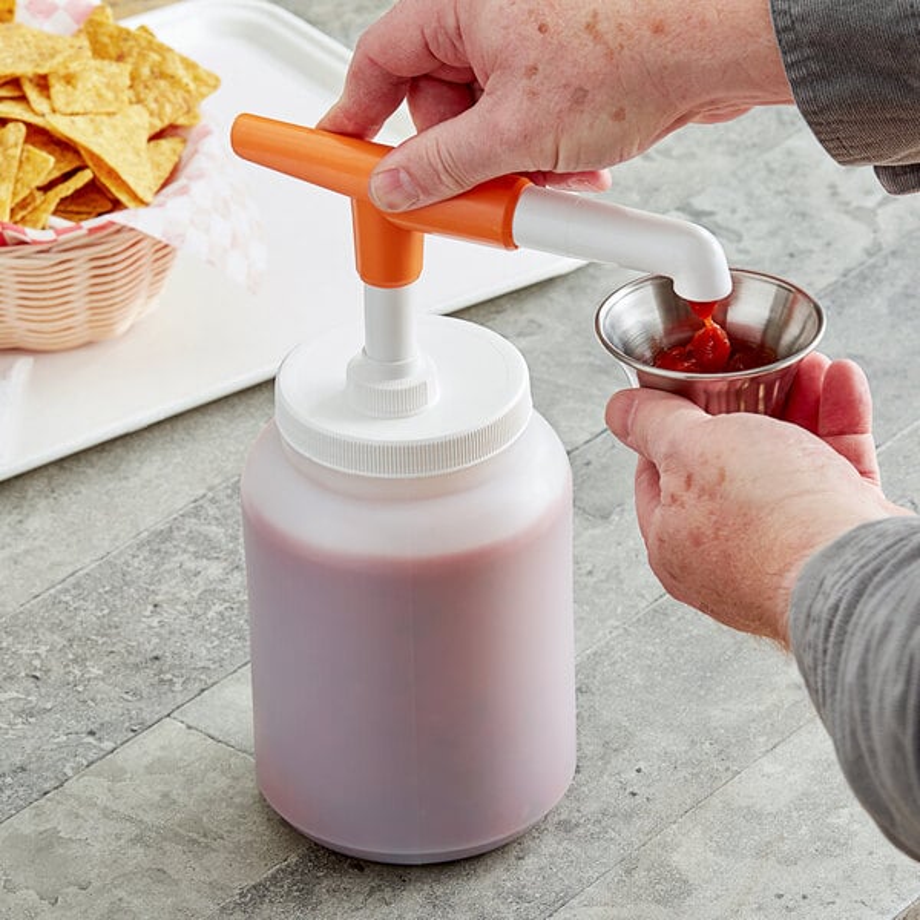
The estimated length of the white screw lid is 8.9cm.
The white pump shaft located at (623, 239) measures 1.8cm across.
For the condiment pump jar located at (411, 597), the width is 11.4cm.
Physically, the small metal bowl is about 7.6cm in length.
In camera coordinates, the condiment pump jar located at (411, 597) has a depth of 97.3cm.
